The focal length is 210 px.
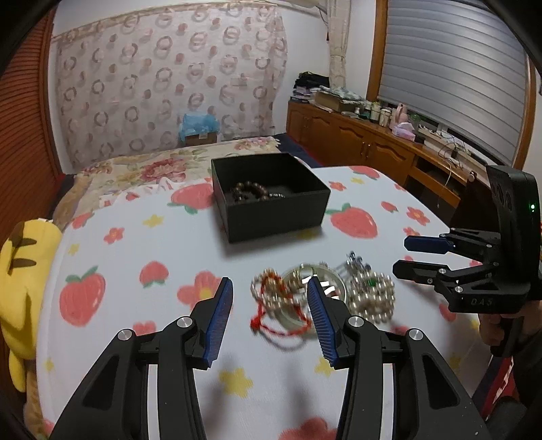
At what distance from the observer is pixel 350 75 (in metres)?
1.573

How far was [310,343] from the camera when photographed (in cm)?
16.1

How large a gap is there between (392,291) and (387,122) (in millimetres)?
1718

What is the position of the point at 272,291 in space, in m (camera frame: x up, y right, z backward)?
(-0.056, 0.001, -0.185)

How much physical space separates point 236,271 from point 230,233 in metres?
0.044

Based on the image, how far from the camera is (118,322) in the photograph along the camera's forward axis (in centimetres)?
14.8

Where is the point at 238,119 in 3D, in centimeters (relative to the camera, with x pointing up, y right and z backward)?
(113.0, -33.1, -188.6)

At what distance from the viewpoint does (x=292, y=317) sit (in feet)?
0.566

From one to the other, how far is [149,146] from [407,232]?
6.949 ft

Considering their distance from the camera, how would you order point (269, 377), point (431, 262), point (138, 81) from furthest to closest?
point (138, 81) → point (431, 262) → point (269, 377)

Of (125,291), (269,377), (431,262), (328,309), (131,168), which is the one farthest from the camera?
(131,168)

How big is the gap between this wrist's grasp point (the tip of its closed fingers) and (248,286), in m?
0.078

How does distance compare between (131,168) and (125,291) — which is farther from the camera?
(131,168)

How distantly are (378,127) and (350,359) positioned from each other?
1.724 m

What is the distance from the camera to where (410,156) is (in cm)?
104.2

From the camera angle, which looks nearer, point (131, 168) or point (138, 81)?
point (131, 168)

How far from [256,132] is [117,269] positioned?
2140 millimetres

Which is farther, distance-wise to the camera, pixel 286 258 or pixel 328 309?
pixel 286 258

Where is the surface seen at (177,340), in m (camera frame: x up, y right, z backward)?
(-0.041, -0.034, -0.064)

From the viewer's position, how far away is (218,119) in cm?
181.8

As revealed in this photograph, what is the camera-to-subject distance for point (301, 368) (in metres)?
0.142

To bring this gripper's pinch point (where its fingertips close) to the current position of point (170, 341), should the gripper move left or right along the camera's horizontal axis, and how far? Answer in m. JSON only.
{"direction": "left", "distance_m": 0.037}

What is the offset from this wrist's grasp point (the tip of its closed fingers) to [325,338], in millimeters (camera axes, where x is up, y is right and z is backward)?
(-13, 24, 50)

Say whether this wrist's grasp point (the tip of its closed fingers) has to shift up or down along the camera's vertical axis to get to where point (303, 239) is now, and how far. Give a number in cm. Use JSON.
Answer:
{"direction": "up", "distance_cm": 2.3}

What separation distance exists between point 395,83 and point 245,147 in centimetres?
148.7

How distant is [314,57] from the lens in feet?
5.489

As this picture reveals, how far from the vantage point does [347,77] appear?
1.619m
